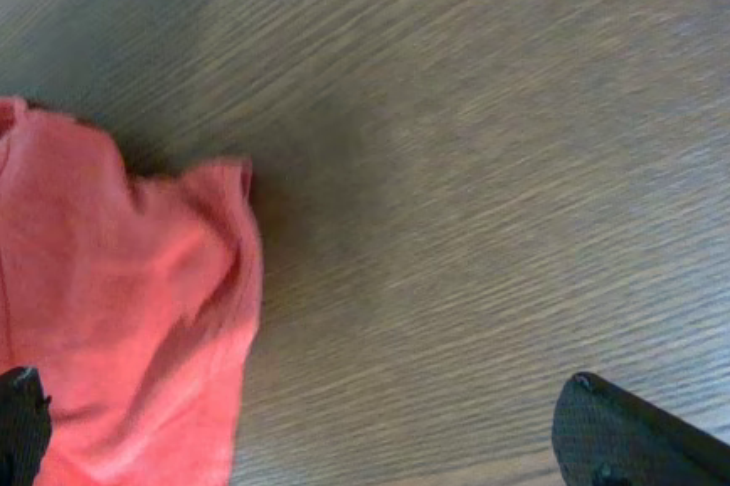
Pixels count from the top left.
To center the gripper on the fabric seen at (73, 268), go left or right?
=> left
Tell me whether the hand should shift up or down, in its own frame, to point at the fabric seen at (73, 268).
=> down
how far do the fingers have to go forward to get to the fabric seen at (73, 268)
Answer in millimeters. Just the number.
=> 113
